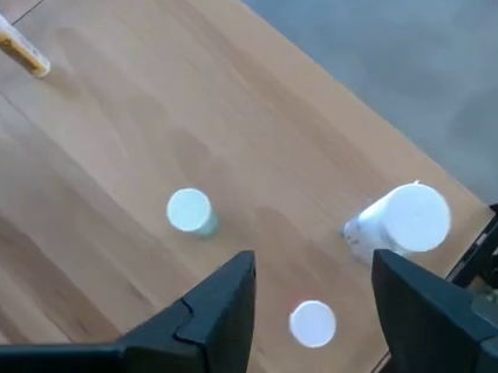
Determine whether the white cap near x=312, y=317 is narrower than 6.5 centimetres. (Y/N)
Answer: Y
